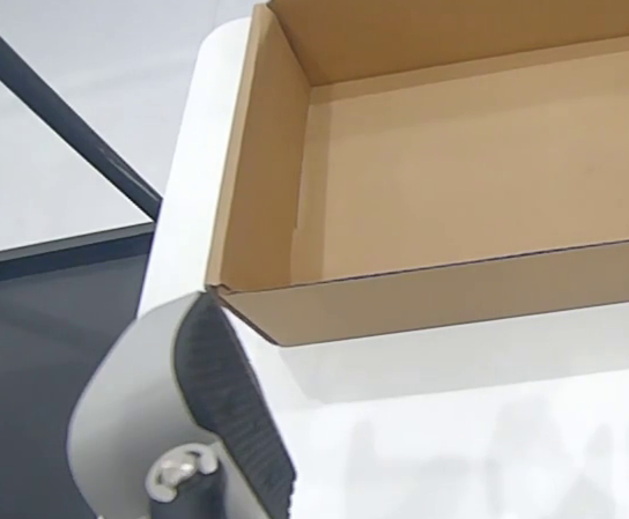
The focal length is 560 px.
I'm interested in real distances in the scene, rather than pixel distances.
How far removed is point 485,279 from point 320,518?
5.39 inches

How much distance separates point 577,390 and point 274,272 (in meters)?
0.171

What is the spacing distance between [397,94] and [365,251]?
12.2 centimetres

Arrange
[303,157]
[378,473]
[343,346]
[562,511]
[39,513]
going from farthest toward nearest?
[39,513]
[303,157]
[343,346]
[378,473]
[562,511]

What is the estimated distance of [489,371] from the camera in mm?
265

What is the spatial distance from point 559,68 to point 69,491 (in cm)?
50.0

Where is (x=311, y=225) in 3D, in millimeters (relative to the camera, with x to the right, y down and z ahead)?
(-1, -20, 348)

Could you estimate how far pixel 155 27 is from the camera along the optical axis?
1.463 metres

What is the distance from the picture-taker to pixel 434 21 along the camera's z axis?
360mm

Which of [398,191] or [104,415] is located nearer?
[104,415]

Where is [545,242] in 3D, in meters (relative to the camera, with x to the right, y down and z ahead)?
(0.126, -0.011, 0.292)

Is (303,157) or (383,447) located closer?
(383,447)

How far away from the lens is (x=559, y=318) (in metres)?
0.266

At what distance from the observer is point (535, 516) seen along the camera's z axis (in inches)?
8.78

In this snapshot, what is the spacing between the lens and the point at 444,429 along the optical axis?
0.259 m

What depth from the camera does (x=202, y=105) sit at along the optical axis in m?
0.434

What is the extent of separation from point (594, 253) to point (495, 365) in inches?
3.11

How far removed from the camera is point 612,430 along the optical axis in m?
0.229

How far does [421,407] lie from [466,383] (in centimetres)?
2.6

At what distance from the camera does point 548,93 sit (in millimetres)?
345

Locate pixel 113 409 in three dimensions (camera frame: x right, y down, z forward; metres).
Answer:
(-0.032, 0.025, 0.098)

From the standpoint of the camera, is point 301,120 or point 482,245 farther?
point 301,120

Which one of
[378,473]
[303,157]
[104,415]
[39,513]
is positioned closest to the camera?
[104,415]
